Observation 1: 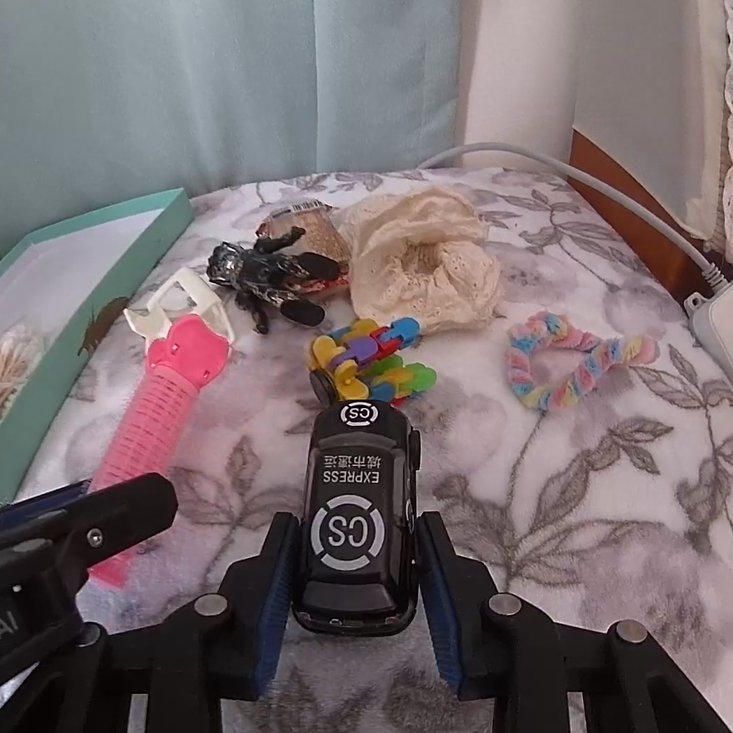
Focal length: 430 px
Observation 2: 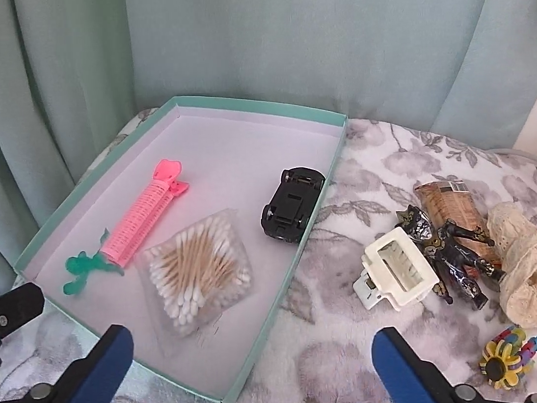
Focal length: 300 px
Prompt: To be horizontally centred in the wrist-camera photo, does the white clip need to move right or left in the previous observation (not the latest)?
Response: right

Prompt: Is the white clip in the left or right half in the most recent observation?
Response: right

